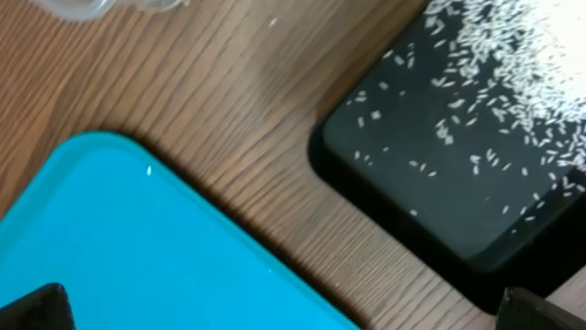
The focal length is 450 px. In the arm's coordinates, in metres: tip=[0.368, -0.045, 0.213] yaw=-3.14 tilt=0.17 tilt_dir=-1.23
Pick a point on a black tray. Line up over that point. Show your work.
Black tray: pixel (527, 256)
Going straight down, the gripper lands at: (301, 111)
Gap right in the picture ≈ 0.163 m
Gap up in the picture ≈ -0.099 m
Picture right, in the arm's axes = (cos(yaw), sin(yaw)) = (cos(-3.14), sin(-3.14)) = (-1.000, -0.002)
Picture up, in the arm's axes = (-sin(yaw), cos(yaw)) = (0.002, -1.000)
Move = gap right × picture right + gap up × picture up = 0.163 × (-1.000, -0.002) + (-0.099) × (0.002, -1.000) = (-0.163, 0.099) m
New position = tip + move = (0.368, -0.045) + (-0.163, 0.099) = (0.205, 0.054) m
Length of the move = √((-0.163)² + 0.099²) = 0.191 m
Lined up before the move (within 0.02 m)? 0.191 ≥ 0.02, so no
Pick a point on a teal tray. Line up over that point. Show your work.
Teal tray: pixel (201, 321)
Going straight down, the gripper lands at: (301, 111)
Gap right in the picture ≈ -0.077 m
Gap up in the picture ≈ -0.172 m
Picture right, in the arm's axes = (cos(yaw), sin(yaw)) = (cos(-3.14), sin(-3.14)) = (-1.000, -0.002)
Picture up, in the arm's axes = (-sin(yaw), cos(yaw)) = (0.002, -1.000)
Move = gap right × picture right + gap up × picture up = -0.077 × (-1.000, -0.002) + (-0.172) × (0.002, -1.000) = (0.077, 0.172) m
New position = tip + move = (0.368, -0.045) + (0.077, 0.172) = (0.445, 0.127) m
Length of the move = √(0.077² + 0.172²) = 0.188 m
Lined up before the move (within 0.02 m)? 0.188 ≥ 0.02, so no
